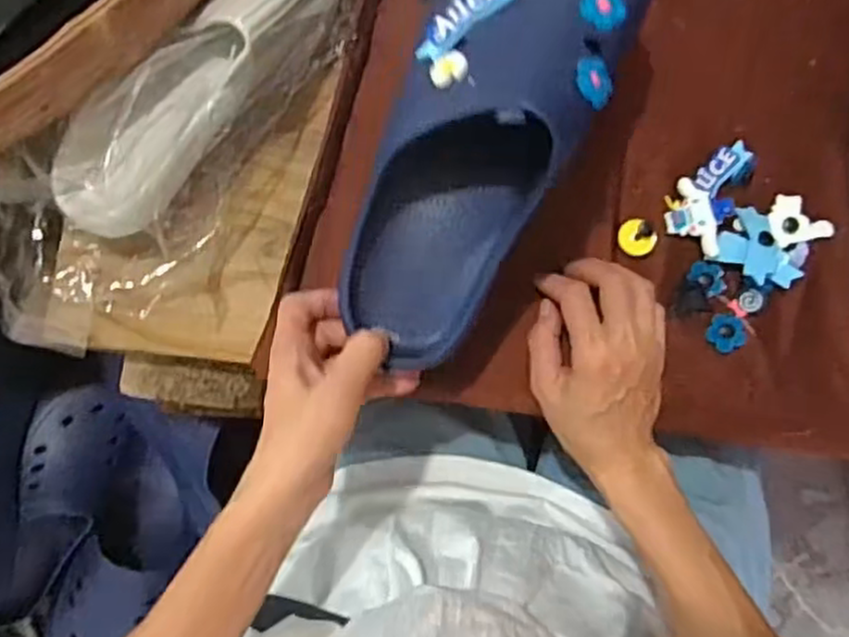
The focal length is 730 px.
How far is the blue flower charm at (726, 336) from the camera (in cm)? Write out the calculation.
Edges: (704, 333), (747, 333)
Actual size ≈ 2.8 cm
Size in the image = 747 − 704 = 43 px
Distance from the camera = focal length × actual size ÷ size in the image = 730 × 2.8 ÷ 43 = 47.5 cm
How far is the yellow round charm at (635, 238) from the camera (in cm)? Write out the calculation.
Edges: (616, 238), (658, 238)
Actual size ≈ 2.8 cm
Size in the image = 658 − 616 = 42 px
Distance from the camera = focal length × actual size ÷ size in the image = 730 × 2.8 ÷ 42 = 48.7 cm
